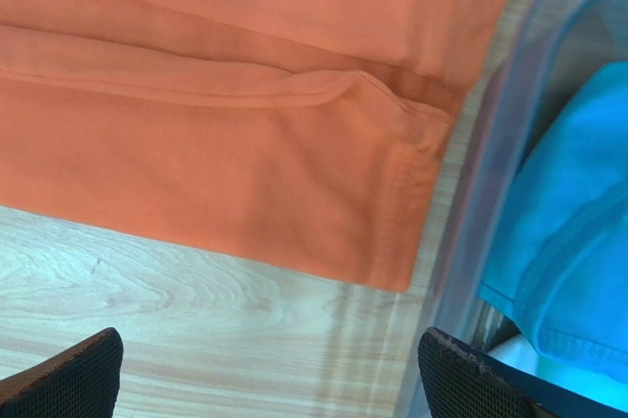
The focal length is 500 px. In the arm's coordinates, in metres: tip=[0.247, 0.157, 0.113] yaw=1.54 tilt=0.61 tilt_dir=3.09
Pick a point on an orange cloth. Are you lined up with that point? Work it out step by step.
Orange cloth: at (224, 125)
Where the gripper would land if lowered vertically: (272, 257)
Error right in the image ≈ -0.021 m
Error up in the image ≈ 0.062 m
Image right, in the arm's axes = (cos(yaw), sin(yaw)) = (cos(1.54), sin(1.54)) = (0.031, 1.000)
Image up, in the arm's axes = (-sin(yaw), cos(yaw)) = (-1.000, 0.031)
Move = error right × image right + error up × image up = -0.021 × (0.031, 1.000) + 0.062 × (-1.000, 0.031) = (-0.063, -0.019) m
Target = tip + move = (0.247, 0.157) + (-0.063, -0.019) = (0.184, 0.138) m
Distance to move = √((-0.063)² + (-0.019)²) = 0.066 m
Lined up (within 0.02 m)? 0.066 ≥ 0.02, so no
